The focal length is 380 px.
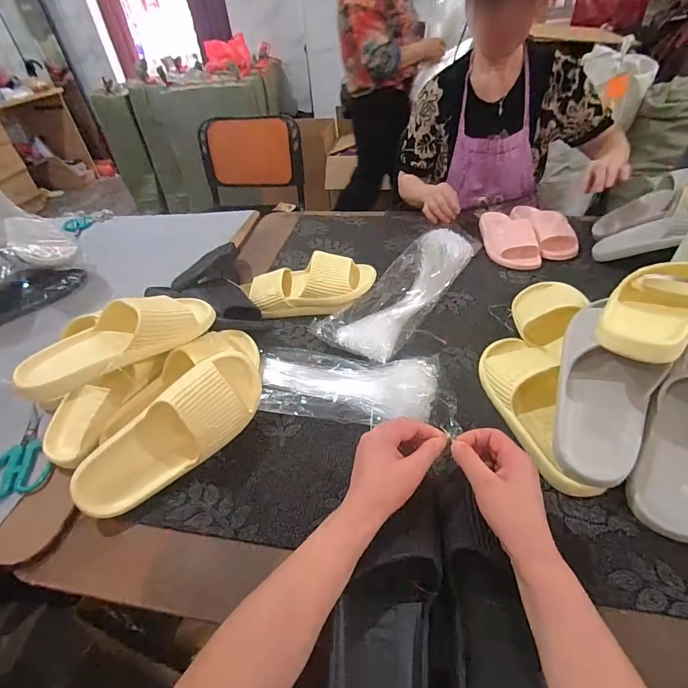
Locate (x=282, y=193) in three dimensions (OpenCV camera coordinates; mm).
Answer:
(-300, -732, 1862)

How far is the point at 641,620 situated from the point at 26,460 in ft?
2.691

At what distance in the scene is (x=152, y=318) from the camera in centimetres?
49.9

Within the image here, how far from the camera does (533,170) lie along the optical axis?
1.057m

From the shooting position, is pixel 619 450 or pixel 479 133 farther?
pixel 479 133

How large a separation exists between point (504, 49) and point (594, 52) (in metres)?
1.532

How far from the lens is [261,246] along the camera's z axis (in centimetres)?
101.0

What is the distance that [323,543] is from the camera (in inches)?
13.82

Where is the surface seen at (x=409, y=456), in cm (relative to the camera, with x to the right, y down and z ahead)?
(6.7, 11.5, 39.3)

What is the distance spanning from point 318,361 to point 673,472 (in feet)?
1.552

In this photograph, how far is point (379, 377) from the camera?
0.574 metres

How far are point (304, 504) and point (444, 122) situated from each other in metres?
1.044

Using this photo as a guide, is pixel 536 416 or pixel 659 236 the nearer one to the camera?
pixel 536 416

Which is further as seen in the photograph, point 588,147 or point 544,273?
point 588,147

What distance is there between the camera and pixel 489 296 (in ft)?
2.486

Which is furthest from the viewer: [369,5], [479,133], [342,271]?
[369,5]

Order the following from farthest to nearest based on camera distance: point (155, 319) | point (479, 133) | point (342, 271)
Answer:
point (479, 133) → point (342, 271) → point (155, 319)

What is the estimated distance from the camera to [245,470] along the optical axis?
499 millimetres

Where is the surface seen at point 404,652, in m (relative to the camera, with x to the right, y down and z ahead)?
(0.053, 0.272, 0.339)

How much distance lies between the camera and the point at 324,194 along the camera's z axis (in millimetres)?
2305

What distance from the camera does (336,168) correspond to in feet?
7.397

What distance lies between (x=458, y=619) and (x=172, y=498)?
13.63 inches

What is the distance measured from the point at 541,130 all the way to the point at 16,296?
51.64 inches
